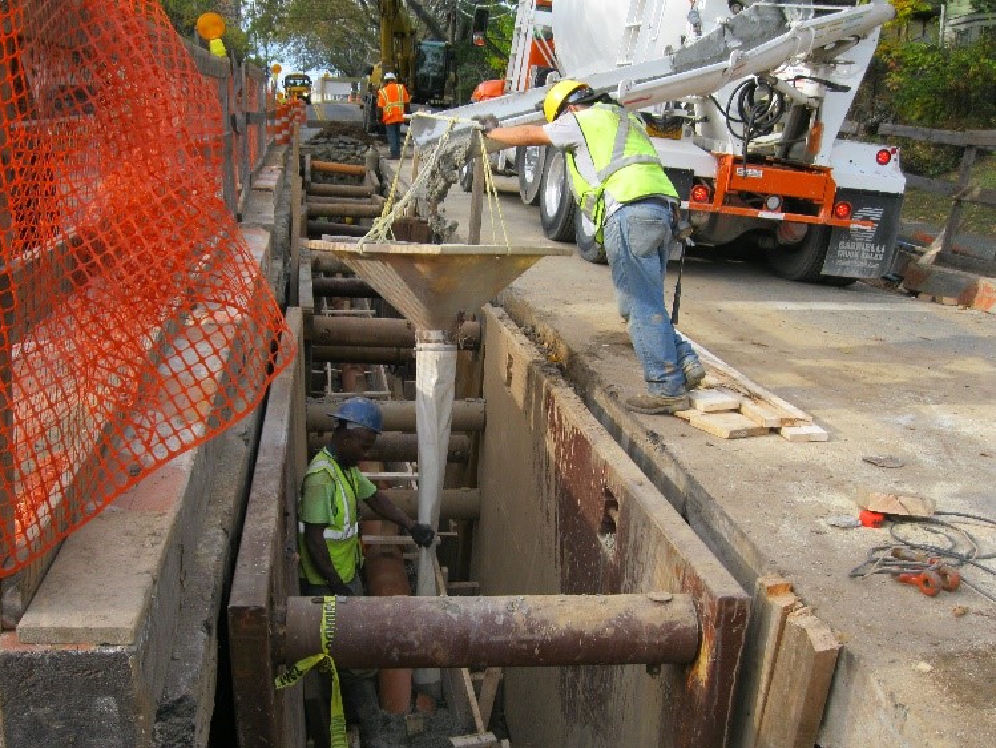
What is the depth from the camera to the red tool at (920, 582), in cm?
326.6
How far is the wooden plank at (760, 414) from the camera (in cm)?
474.0
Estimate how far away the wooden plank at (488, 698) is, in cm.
584.4
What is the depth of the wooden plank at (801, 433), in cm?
462.3
